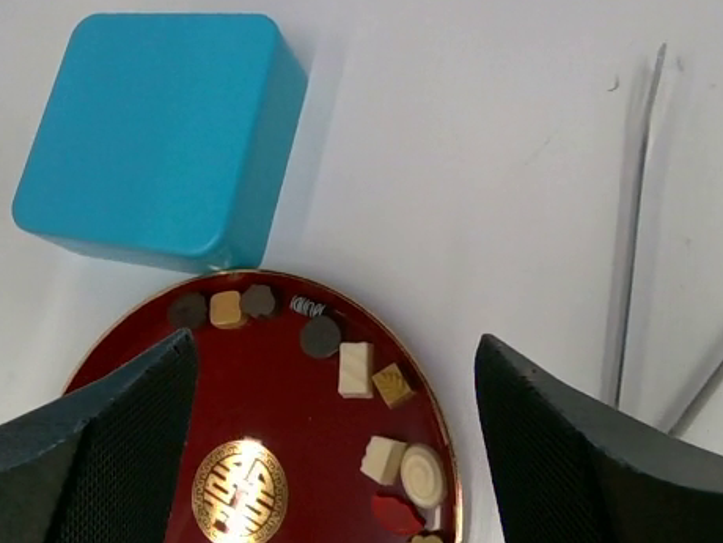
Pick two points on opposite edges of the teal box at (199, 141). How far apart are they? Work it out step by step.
True size ≈ 19.0 cm
Edge pixels: (48, 103), (287, 163)
Size in the image = sqrt((287 - 48)^2 + (163 - 103)^2) = 246 px
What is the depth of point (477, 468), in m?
0.38
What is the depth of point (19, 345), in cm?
50.0
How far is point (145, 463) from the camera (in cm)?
11.4
